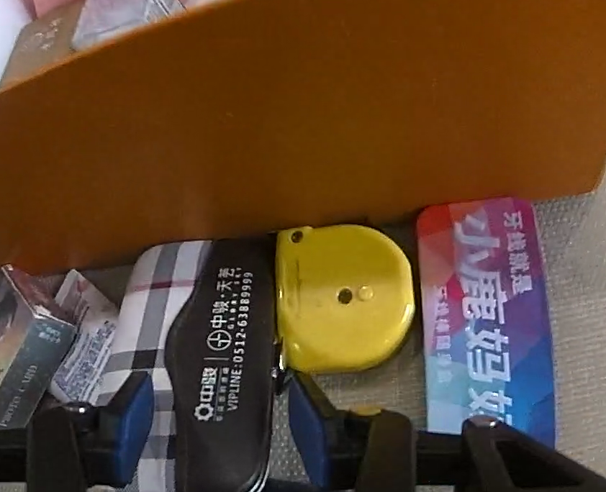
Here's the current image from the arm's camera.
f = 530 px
### Locate a yellow round case and estimate the distance from the camera (cm).
column 341, row 305, 18.4 cm

### Point column 381, row 268 — depth? [cm]
Maybe 18.5 cm.

### Could you estimate how far the colourful flat pack is from the camera? [cm]
That's 16.9 cm.

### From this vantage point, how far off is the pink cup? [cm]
The camera can't see the pink cup from here.

